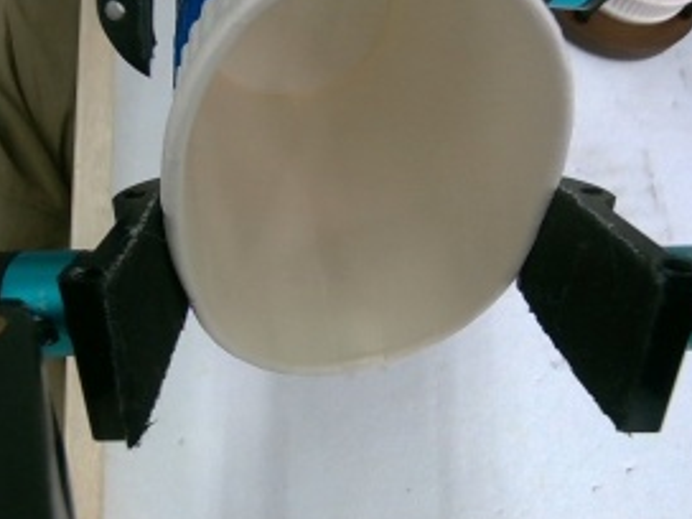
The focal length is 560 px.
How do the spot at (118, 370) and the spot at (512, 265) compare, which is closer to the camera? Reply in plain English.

The spot at (118, 370), by the look of it.

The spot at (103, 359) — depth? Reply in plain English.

Looks like 3.0 inches.

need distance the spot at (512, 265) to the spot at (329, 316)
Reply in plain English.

1.6 inches or so.

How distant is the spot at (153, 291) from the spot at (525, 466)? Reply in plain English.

About 8.1 inches.

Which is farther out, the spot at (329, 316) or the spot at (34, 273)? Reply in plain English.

The spot at (329, 316) is further away.

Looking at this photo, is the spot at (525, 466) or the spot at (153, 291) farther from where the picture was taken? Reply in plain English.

My answer is the spot at (525, 466).

